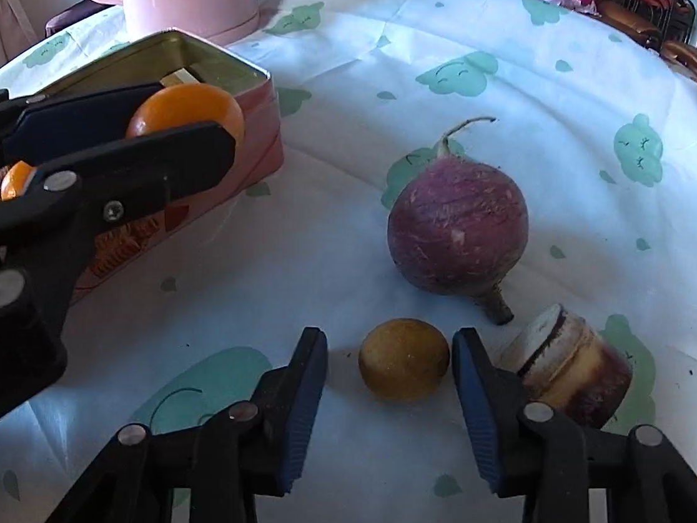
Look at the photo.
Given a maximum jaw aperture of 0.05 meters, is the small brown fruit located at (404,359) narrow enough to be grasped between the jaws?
yes

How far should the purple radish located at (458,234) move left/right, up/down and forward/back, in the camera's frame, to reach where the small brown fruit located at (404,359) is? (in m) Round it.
left: 0.02, then down: 0.04, then back: 0.01

